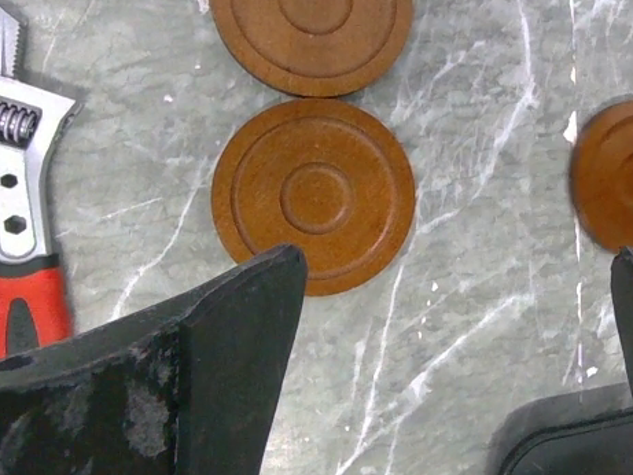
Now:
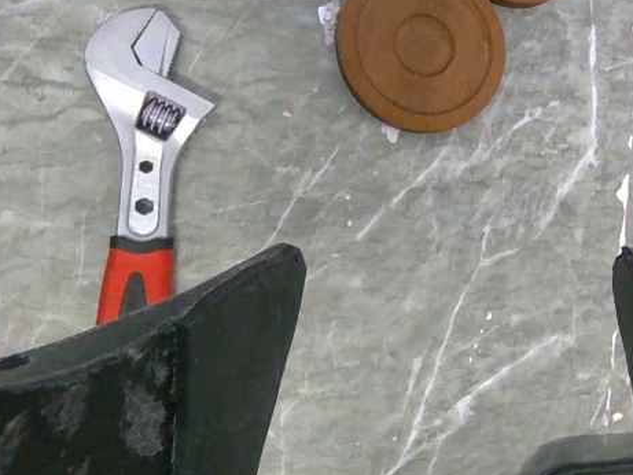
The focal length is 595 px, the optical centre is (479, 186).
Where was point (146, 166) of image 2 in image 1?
[8, 180]
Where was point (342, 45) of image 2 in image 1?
[218, 12]
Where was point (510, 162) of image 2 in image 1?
[436, 116]
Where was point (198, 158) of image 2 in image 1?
[73, 162]
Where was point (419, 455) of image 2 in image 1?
[377, 441]
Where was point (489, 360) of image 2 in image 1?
[441, 332]
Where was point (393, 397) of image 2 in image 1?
[339, 386]
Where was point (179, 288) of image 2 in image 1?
[77, 306]
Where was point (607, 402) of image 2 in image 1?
[579, 358]
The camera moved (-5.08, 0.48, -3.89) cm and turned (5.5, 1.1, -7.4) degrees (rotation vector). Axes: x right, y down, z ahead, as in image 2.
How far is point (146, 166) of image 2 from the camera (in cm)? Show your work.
Match in image 1: (8, 180)
Lens distortion: too large to triangulate
Depth ≈ 31.3 cm
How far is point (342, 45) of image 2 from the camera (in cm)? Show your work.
Match in image 1: (218, 12)
Lens distortion: small
Corrected for the turn = (218, 12) rotated by (-5.5, -1.1, 7.4) degrees = (232, 39)
Parallax in x = 232 - 342 = -110 px
Pixels from centre = 232 - 479 = -247 px
Depth = (focal length · move right - pixels from centre · move ahead) / parallax = (595 · (-5.08) - (-247) · (-3.89)) / (-110) = (-3022.6 - 960.83) / (-110) = -3983.43 / (-110) = 36.2 cm
